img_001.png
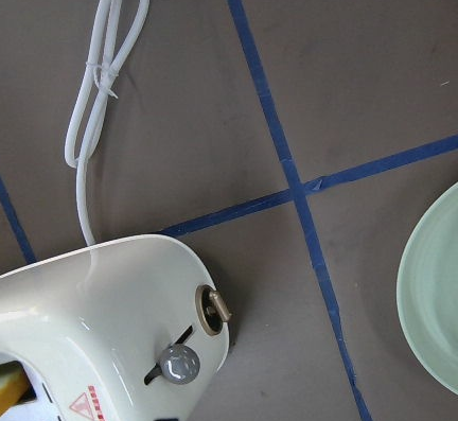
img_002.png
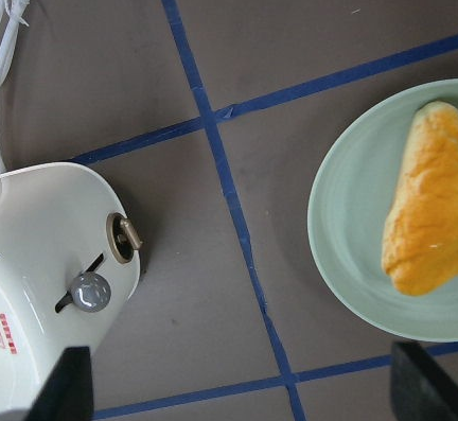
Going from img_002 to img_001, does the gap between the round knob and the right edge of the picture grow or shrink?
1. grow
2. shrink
2. shrink
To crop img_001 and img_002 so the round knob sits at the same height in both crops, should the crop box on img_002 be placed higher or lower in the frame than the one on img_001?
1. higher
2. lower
1. higher
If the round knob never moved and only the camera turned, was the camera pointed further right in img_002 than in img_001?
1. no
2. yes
2. yes
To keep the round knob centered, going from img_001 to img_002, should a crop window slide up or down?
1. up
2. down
1. up
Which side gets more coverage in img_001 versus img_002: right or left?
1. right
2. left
2. left
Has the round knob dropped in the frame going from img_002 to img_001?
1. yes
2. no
1. yes
